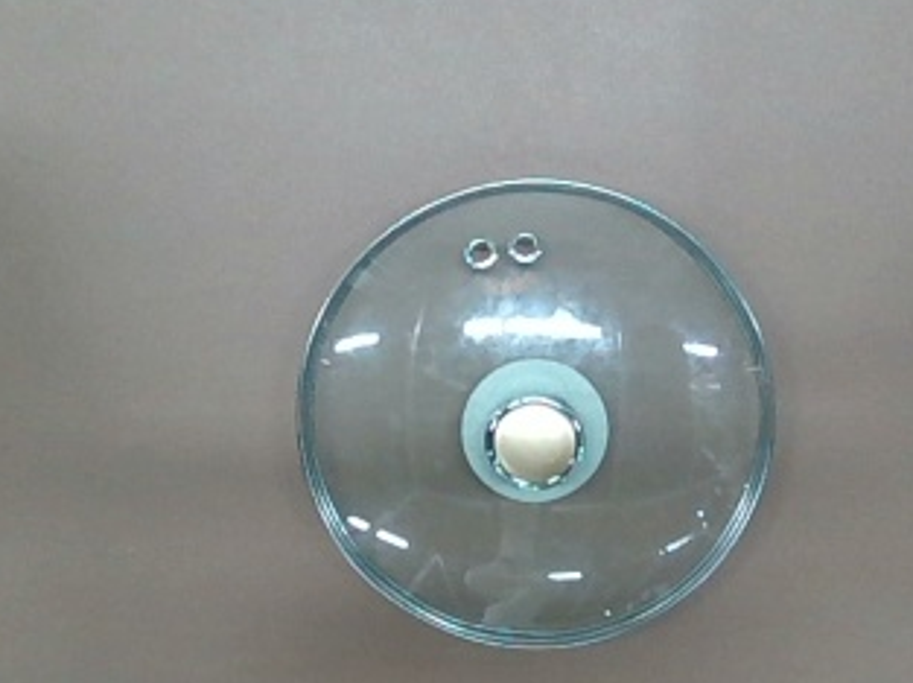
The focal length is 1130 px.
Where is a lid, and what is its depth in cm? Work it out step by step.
Pixel: (535, 383)
Opposite edges: (298, 414), (771, 414)
Size in pixels = 771 − 298 = 473 px
Physical size ≈ 23.7 cm
Distance from the camera = focal length × physical size / size in pixels = 1130 × 23.7 / 473 = 56.6 cm
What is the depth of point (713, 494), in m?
0.577
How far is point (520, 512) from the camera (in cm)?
58.0
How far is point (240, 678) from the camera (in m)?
0.604
